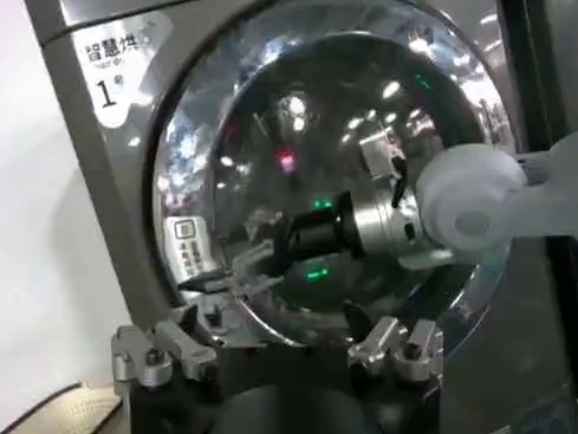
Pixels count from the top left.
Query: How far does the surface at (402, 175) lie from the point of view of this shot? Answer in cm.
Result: 34.4 cm
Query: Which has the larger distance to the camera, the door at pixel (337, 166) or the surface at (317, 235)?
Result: The door at pixel (337, 166)
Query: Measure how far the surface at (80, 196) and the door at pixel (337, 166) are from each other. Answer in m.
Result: 0.972 m
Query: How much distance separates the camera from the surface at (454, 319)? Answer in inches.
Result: 25.2 in
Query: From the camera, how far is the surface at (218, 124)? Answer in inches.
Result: 19.8 in
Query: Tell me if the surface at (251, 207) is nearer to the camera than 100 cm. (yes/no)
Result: Yes
